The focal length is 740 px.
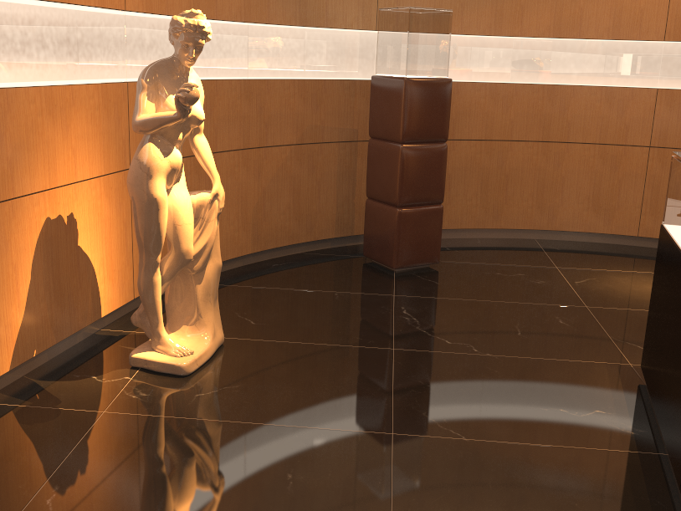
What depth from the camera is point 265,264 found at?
5.91 metres

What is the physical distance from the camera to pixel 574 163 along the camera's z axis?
6.85 m

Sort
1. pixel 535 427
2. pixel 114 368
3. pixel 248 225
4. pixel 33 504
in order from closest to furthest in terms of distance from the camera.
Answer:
1. pixel 33 504
2. pixel 535 427
3. pixel 114 368
4. pixel 248 225

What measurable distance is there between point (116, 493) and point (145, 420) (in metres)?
0.58

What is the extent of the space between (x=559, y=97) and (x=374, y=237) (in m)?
2.26

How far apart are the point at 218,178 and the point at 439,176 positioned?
231 centimetres

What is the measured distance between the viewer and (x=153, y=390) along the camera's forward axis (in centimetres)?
368

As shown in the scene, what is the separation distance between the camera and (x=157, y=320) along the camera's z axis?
3888 millimetres

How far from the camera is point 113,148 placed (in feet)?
13.9

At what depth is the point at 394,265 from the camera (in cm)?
579

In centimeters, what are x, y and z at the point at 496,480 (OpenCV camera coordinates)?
(63, 90, 302)

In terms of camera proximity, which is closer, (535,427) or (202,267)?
(535,427)

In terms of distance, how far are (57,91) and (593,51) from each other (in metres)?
4.78

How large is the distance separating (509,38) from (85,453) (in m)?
5.11

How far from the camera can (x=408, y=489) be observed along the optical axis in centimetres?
293

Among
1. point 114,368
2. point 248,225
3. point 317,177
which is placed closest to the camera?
point 114,368

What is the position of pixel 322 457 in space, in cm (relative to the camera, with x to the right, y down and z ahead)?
(-8, 85, 313)

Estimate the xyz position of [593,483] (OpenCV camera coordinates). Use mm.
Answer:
(1016, 917, 3031)

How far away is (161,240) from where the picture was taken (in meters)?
3.73

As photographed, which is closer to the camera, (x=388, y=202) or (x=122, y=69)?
(x=122, y=69)

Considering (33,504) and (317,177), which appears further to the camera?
(317,177)

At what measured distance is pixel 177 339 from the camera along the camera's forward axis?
408 centimetres

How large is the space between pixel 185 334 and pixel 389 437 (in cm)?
137
